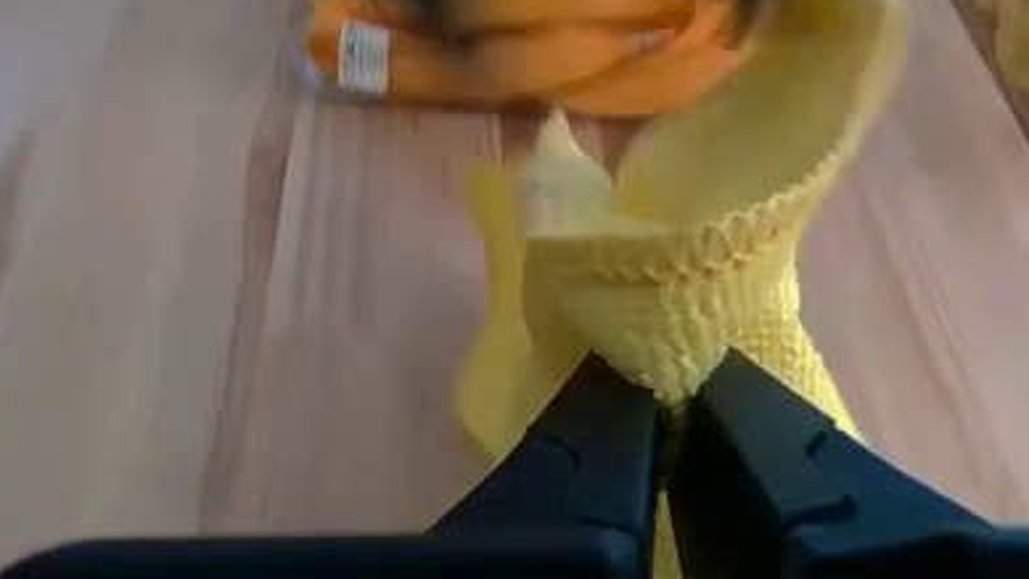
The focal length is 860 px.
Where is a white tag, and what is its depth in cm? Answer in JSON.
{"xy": [366, 38], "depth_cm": 35.9}
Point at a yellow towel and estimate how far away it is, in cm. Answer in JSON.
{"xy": [641, 273], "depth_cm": 9.7}
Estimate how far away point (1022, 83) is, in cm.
42.2
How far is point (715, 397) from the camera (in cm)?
8.3
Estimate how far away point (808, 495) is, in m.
0.063
